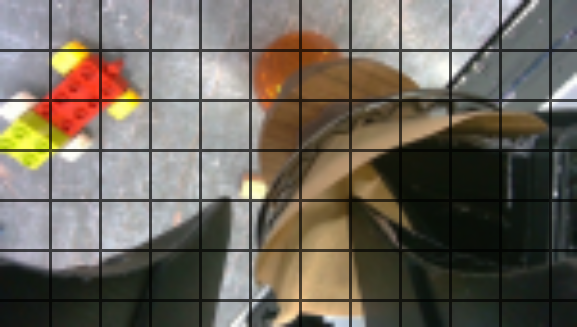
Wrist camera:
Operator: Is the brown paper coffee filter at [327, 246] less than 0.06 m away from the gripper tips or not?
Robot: yes
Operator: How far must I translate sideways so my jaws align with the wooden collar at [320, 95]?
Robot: Just about 0.015 m right.
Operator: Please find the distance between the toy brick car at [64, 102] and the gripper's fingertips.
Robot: 0.206 m, roughly.
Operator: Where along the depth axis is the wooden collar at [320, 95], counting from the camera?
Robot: I'd say 0.141 m.
